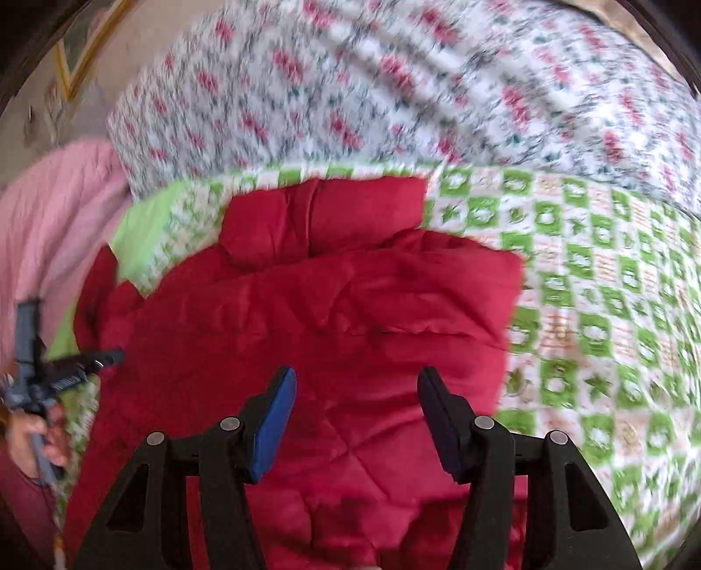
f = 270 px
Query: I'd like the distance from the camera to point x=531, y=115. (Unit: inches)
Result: 8.4
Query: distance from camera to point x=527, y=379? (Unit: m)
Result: 0.177
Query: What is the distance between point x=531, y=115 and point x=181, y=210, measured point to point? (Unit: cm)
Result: 61.1
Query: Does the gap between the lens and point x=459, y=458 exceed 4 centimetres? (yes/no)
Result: Yes
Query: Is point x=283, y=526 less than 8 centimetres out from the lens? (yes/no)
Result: No
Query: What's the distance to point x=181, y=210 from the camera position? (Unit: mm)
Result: 444
